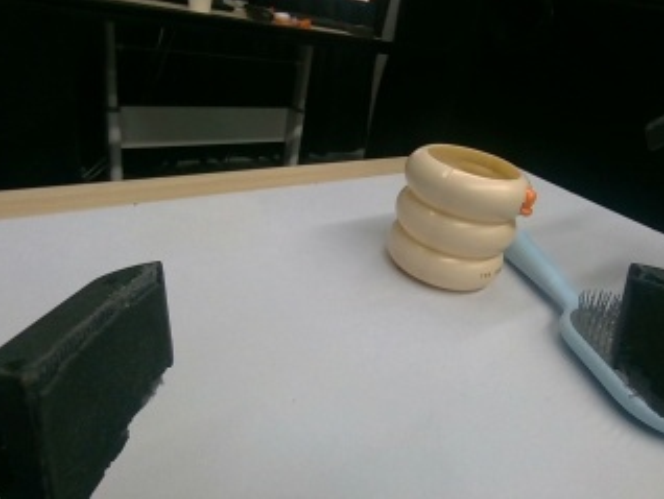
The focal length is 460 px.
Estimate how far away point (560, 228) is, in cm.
56.3
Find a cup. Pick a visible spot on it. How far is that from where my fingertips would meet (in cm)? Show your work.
Where the fingertips would meet: at (389, 278), depth: about 11.4 cm
Cup: at (456, 218), depth: about 34.5 cm
Forward = object depth - fingertip depth = 34.5 - 11.4 = 23.1 cm
Right of the fingertips: about 7.0 cm
Down from the fingertips: about -3.1 cm
Total distance = sqrt(forward^2 + right^2 + down^2) = sqrt(23.1^2 + 7.0^2 + (-3.1)^2) = 24.3 cm
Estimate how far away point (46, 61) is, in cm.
113.2
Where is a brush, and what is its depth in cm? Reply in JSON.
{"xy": [585, 324], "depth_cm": 33.7}
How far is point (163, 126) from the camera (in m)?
1.64
